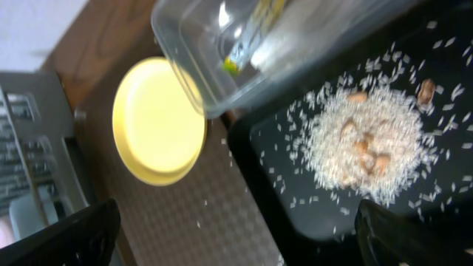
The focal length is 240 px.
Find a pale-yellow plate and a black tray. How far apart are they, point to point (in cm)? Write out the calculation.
Pale-yellow plate: at (158, 124), depth ≈ 37.3 cm
Black tray: at (301, 224), depth ≈ 28.0 cm
Gap across the image ≈ 23.0 cm
Depth gap = 37.3 − 28.0 = 9.3 cm
Total distance = √(gap across the image² + depth gap²) = √(23.0² + 9.3²) = 24.8 cm
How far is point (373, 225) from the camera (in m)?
0.084
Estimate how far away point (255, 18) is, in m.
0.246
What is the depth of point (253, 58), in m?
0.270
